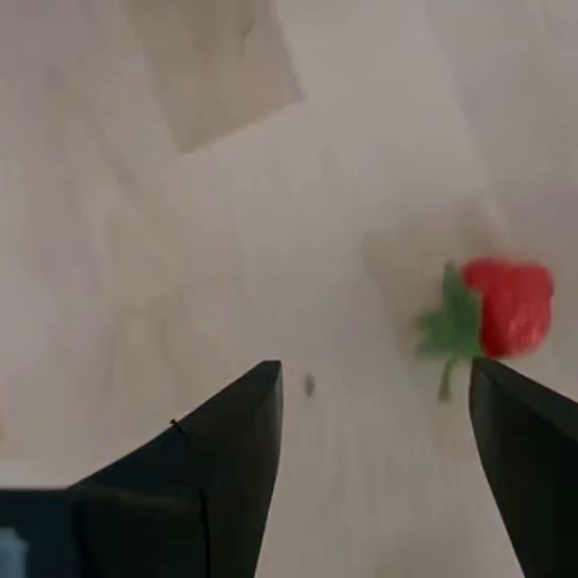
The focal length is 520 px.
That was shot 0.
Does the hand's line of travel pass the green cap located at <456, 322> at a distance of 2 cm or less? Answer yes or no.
no

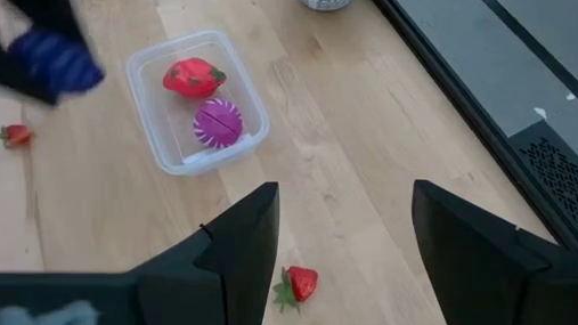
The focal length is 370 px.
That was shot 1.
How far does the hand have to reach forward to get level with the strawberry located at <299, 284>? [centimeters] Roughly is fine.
17 cm

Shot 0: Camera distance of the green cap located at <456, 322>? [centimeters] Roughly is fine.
17 cm

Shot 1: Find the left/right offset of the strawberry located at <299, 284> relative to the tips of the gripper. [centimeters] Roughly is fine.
left 2 cm

